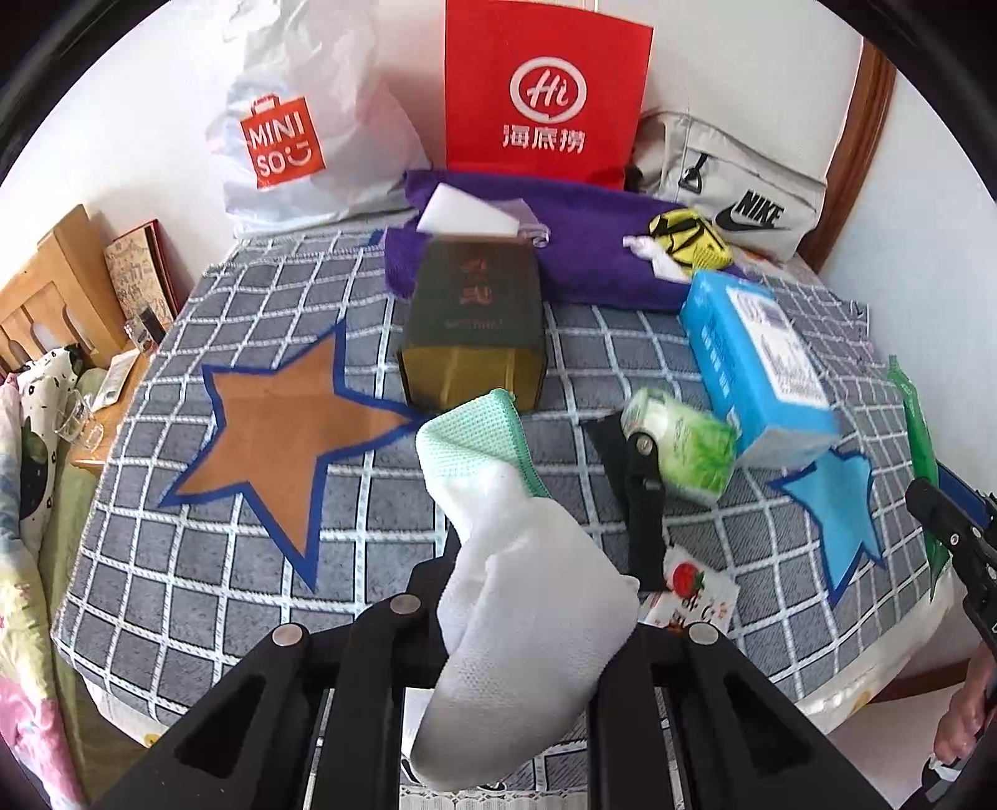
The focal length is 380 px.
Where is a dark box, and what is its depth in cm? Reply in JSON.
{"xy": [474, 331], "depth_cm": 19.5}
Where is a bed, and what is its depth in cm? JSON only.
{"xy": [187, 561], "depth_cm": 16.8}
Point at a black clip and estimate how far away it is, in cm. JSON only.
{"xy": [642, 493], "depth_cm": 19.9}
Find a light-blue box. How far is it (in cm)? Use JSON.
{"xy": [754, 362], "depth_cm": 21.0}
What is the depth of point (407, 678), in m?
0.065
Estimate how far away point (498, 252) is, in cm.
23.8
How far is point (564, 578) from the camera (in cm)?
7.1
